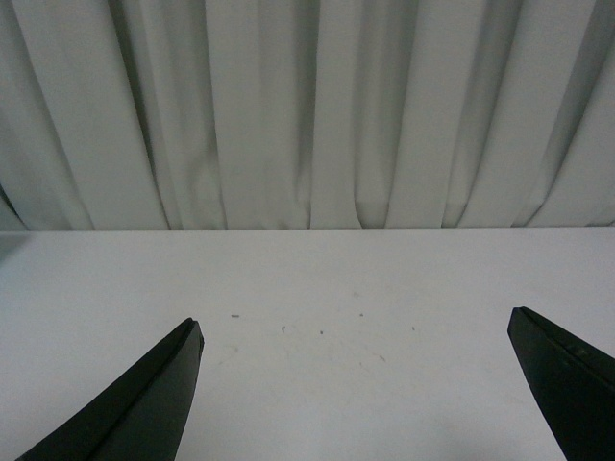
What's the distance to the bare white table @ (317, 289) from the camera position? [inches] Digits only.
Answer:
21.2
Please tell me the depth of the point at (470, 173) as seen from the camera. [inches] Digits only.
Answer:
22.7
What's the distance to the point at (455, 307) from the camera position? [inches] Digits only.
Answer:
19.9
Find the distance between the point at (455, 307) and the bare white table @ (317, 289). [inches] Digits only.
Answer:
7.3
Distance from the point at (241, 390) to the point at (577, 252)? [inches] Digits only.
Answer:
23.3
